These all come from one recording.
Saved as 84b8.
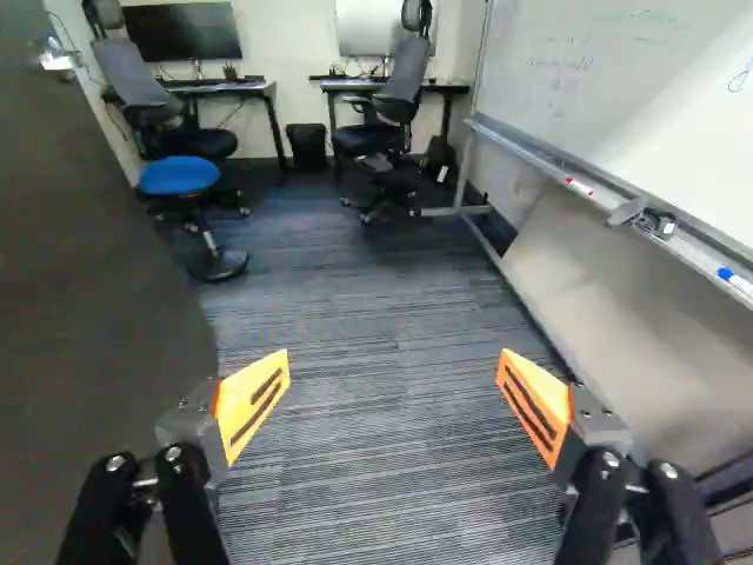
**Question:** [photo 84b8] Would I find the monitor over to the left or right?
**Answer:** left

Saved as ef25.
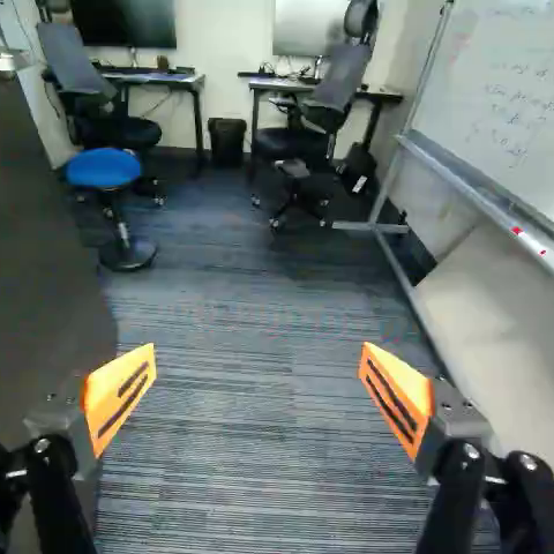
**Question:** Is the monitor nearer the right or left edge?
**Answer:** left

